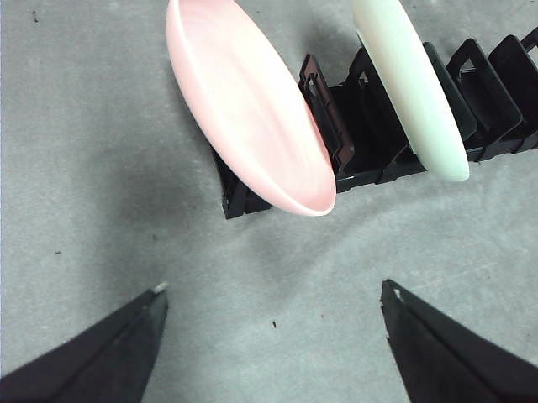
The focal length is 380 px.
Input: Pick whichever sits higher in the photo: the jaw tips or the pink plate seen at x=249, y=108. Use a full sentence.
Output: The pink plate seen at x=249, y=108 is higher in the photo.
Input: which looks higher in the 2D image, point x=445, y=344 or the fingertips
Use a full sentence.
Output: The fingertips are higher in the 2D image.
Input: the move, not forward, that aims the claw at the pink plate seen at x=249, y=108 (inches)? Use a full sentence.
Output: To center the pink plate seen at x=249, y=108 on the tool axis, the gripper moves 0.9 in to the left and 1.4 in up.
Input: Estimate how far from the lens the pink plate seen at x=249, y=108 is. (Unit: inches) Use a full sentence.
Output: The range from the camera to the pink plate seen at x=249, y=108 is 11.9 in.
